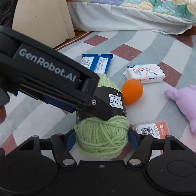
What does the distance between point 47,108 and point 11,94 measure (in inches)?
6.98

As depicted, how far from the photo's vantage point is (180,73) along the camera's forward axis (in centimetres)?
23.7

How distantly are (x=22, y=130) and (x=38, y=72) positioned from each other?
233 millimetres

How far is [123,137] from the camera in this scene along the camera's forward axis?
0.11m

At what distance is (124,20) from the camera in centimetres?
33.1

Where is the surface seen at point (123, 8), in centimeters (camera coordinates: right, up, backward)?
(8.7, 31.8, -29.7)

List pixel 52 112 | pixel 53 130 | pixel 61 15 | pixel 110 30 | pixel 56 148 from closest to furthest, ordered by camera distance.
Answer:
pixel 56 148
pixel 53 130
pixel 52 112
pixel 61 15
pixel 110 30

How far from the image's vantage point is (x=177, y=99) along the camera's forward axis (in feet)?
0.57

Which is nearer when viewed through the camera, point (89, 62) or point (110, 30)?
point (89, 62)

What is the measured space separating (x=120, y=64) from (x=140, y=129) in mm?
184

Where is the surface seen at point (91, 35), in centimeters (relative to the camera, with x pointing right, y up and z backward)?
(-2.8, 24.7, -39.5)

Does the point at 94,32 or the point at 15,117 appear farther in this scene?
the point at 94,32

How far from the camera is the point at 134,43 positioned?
32.4 cm

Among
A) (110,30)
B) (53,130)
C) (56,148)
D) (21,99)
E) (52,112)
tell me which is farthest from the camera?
(110,30)

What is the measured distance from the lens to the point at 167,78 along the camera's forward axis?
23.3cm

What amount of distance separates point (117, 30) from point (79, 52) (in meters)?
0.18

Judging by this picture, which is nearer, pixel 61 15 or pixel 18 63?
pixel 18 63

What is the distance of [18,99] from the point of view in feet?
0.87

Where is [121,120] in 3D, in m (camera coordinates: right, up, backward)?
(0.025, -0.024, -0.117)

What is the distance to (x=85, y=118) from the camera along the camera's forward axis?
11.9 cm

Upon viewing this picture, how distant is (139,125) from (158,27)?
357mm

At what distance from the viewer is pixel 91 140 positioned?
109mm

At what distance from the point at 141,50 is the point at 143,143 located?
30.6cm
